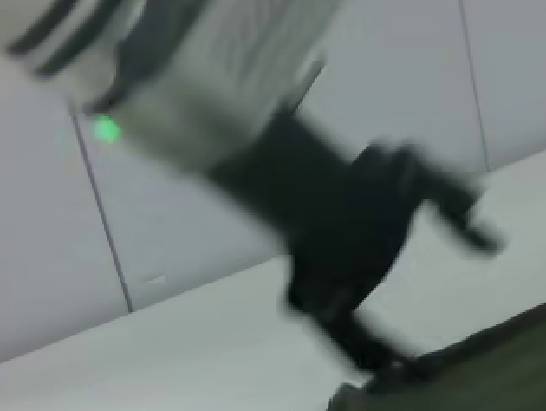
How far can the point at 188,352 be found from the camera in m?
0.759

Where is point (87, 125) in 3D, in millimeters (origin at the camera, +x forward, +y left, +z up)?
(863, 151, 65)

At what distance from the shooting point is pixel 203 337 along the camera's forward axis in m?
0.780

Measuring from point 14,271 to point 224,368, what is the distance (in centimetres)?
23.3

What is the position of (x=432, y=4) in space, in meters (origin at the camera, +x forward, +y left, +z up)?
(0.983, -0.148, 0.186)

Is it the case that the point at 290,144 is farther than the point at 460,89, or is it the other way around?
the point at 460,89

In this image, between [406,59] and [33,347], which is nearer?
[33,347]

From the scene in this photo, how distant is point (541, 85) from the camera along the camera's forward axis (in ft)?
3.448

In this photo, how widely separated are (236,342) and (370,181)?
30.7 cm

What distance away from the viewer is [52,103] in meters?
0.848

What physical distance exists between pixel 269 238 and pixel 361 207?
47.2 cm

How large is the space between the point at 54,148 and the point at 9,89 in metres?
0.058

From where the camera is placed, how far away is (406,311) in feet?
2.399

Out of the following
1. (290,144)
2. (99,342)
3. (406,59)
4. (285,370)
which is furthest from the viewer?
(406,59)

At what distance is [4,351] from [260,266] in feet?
0.746

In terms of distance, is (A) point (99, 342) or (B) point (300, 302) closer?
(B) point (300, 302)

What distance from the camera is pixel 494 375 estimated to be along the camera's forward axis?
1.954 ft

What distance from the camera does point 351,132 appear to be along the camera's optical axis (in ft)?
3.174

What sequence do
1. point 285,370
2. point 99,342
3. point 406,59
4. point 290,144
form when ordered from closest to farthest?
point 290,144 → point 285,370 → point 99,342 → point 406,59

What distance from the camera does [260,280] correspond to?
0.880m

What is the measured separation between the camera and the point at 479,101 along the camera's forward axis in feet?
3.355

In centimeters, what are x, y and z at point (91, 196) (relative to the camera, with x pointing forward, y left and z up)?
(87.2, 15.1, 0.7)

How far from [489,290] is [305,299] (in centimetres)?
27.7
